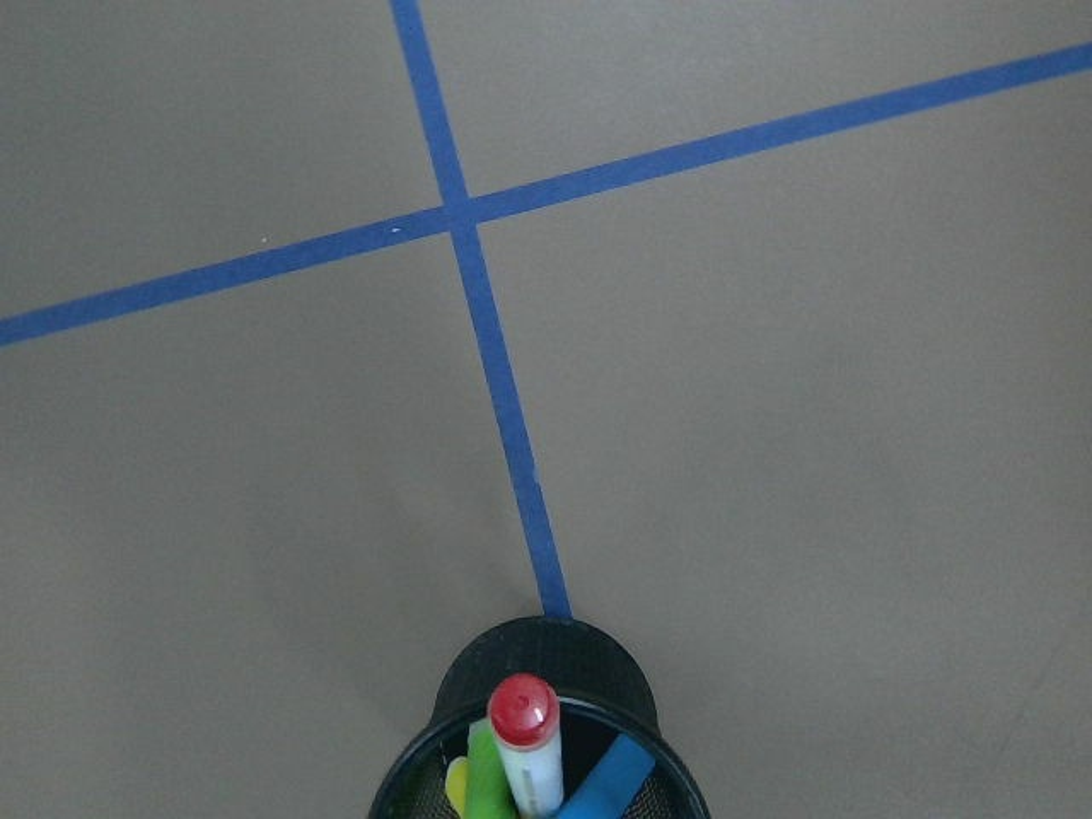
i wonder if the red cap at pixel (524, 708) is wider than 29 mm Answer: Nope
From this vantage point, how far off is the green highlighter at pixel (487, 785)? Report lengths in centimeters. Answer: 23.5 cm
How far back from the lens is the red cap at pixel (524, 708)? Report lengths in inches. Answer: 6.6 in
